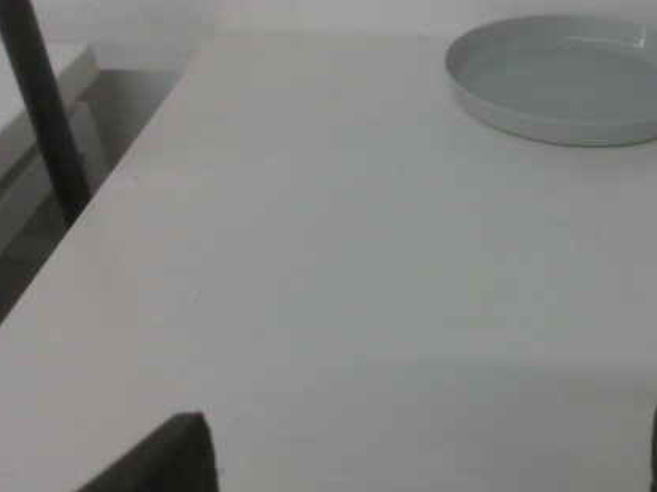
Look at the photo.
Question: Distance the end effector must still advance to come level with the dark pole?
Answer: Moving straight along its axis, the tool tip reaches the level of the dark pole after 0.292 m.

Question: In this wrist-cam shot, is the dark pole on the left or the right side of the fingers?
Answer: To center on the dark pole, the arm must translate left.

